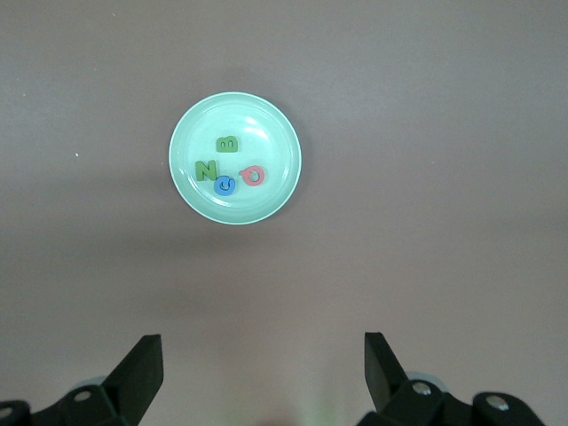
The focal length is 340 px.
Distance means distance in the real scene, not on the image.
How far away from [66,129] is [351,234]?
0.475 metres

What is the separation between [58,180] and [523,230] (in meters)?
0.770

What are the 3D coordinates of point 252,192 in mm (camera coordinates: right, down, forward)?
(-53, -35, 547)

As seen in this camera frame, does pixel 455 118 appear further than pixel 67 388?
No

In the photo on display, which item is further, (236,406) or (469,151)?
(236,406)

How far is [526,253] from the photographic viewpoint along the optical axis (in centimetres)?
59.3

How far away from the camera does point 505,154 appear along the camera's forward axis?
550mm

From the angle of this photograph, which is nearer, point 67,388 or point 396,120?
point 396,120

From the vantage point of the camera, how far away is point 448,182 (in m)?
0.558

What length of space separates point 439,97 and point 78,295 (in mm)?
674

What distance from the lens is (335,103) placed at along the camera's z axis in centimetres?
52.2

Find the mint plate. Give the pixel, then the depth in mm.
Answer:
[264, 120], 519 mm

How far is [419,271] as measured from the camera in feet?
1.948

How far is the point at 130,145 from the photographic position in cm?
52.6

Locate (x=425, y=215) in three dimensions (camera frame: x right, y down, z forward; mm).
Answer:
(232, 1, 570)

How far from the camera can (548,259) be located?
1.961 feet

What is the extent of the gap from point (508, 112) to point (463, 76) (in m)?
0.093

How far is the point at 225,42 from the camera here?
1.628 ft
